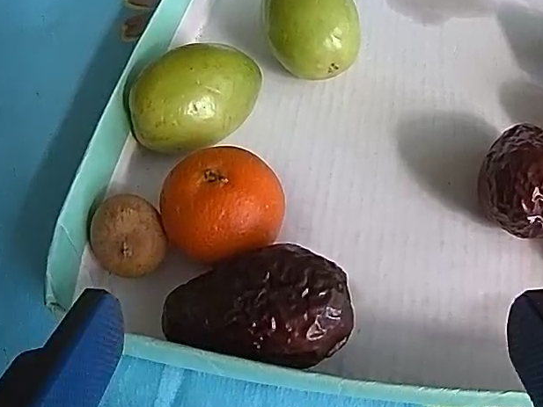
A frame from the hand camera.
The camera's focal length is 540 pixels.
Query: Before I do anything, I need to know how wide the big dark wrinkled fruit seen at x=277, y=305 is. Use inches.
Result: 1.3 inches
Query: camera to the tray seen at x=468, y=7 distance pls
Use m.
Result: 0.257 meters
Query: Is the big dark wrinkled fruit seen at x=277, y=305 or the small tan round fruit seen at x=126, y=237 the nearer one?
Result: the big dark wrinkled fruit
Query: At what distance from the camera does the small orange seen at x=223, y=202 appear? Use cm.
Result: 15.5 centimeters
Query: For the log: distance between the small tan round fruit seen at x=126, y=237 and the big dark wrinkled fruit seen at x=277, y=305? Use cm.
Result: 5.5 centimeters
